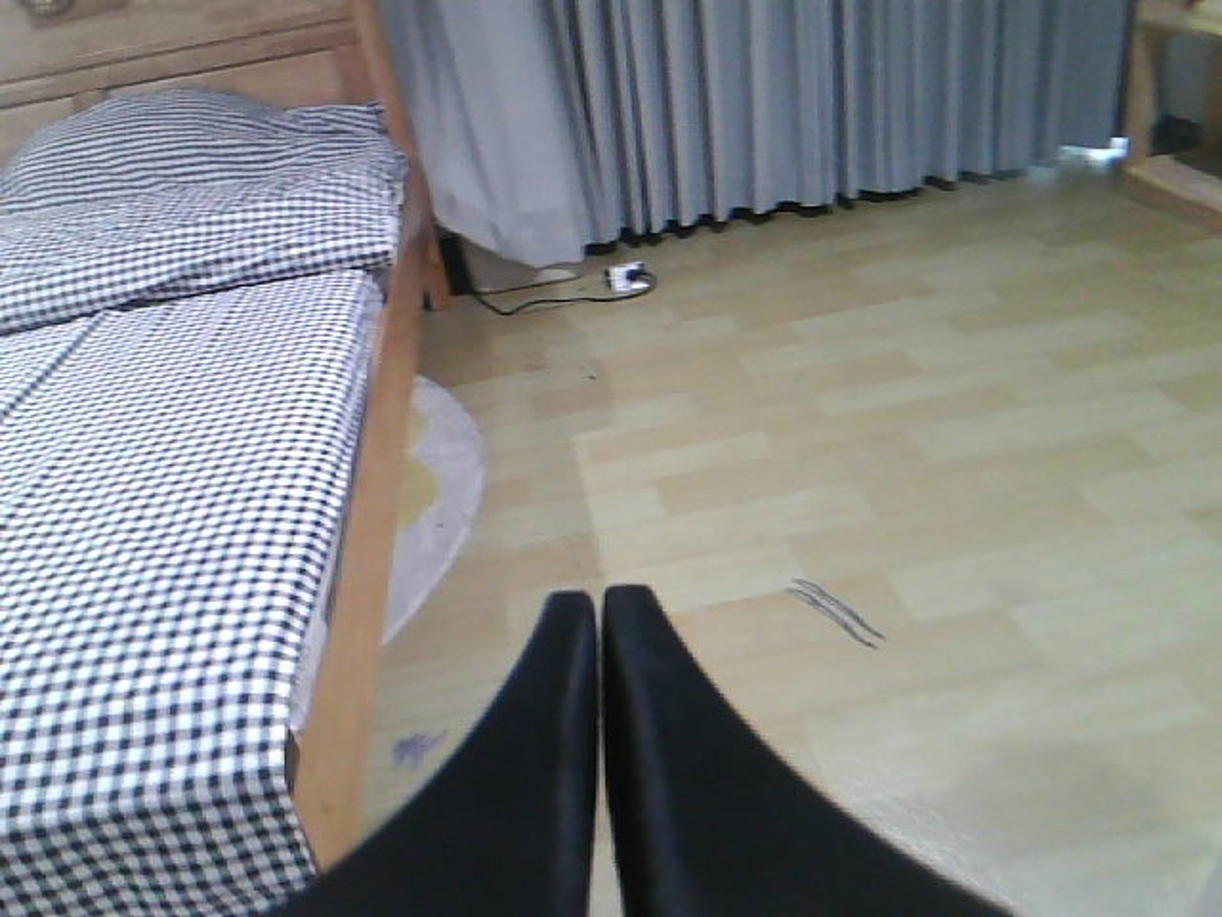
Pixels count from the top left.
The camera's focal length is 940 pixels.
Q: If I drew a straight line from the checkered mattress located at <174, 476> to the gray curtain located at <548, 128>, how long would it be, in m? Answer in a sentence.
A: The direct distance between the checkered mattress located at <174, 476> and the gray curtain located at <548, 128> works out to 1.784 m.
